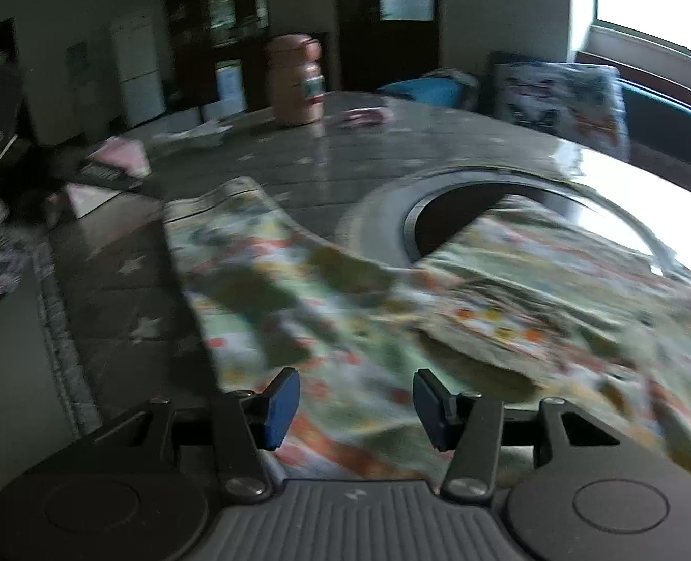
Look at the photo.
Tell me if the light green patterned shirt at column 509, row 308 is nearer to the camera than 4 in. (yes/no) no
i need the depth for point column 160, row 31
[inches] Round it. 141 in
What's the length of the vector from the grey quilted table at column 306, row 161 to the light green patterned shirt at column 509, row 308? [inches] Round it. 12 in
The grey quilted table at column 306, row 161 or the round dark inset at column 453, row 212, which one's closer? the round dark inset
